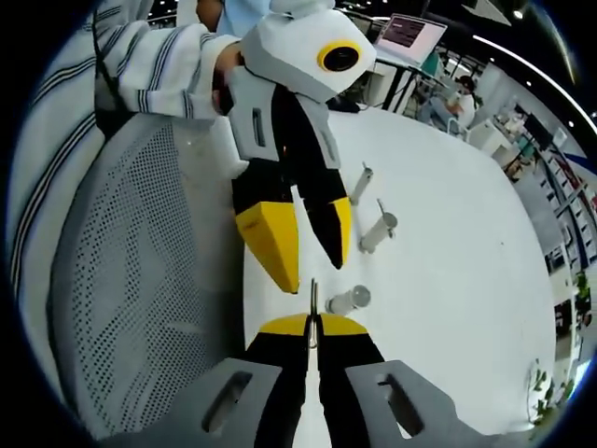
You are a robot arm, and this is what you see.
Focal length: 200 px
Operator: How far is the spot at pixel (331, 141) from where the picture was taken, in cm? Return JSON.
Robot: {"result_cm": 14.1}
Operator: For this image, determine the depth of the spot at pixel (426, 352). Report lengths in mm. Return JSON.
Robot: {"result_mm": 183}
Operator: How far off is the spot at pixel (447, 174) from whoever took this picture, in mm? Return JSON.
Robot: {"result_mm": 399}
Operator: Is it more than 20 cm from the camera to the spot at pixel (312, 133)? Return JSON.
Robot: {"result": false}
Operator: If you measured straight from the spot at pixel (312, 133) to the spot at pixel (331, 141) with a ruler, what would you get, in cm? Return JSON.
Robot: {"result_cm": 2.1}
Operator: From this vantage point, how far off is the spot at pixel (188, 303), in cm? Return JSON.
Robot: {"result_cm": 16.6}
